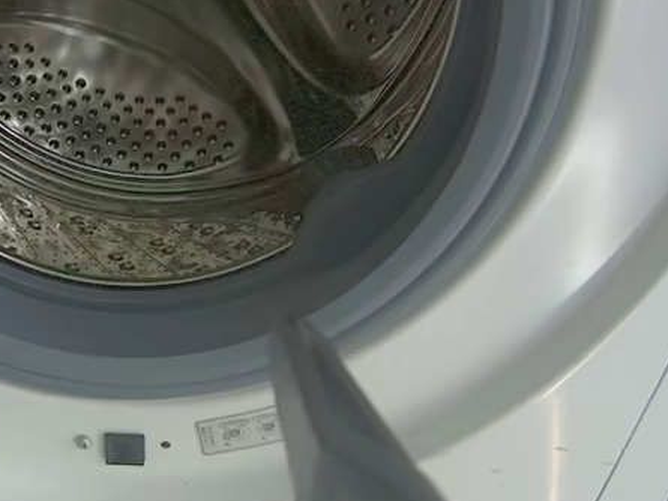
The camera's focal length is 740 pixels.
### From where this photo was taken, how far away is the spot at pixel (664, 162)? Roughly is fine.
Around 33 centimeters.

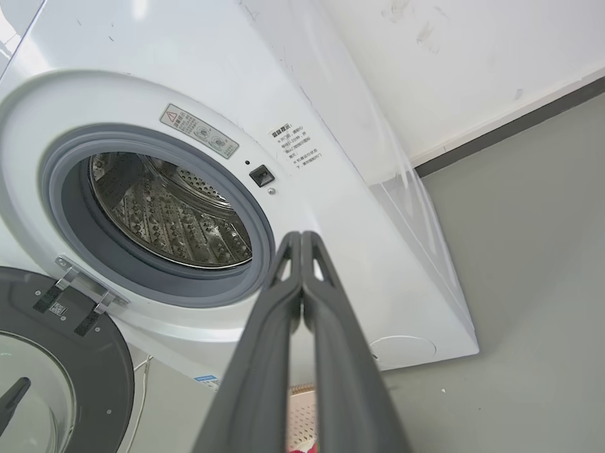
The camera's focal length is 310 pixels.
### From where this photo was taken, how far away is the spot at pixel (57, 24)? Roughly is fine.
Around 25 centimeters.

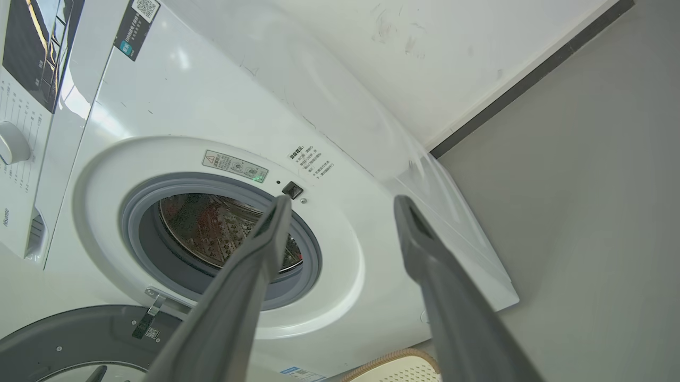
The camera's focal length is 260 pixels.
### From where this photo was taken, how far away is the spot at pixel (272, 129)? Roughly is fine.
Around 29 centimeters.

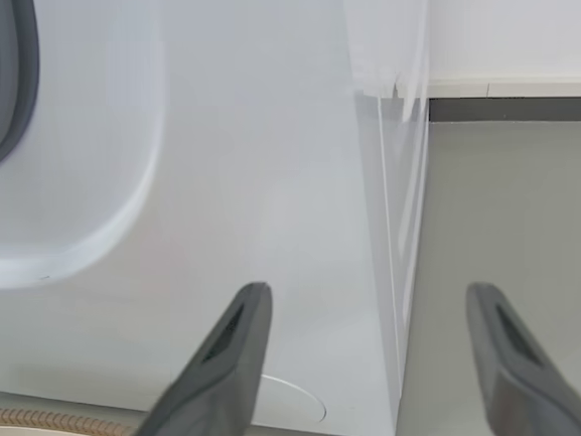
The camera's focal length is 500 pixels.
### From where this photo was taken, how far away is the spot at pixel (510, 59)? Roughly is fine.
Around 76 centimeters.

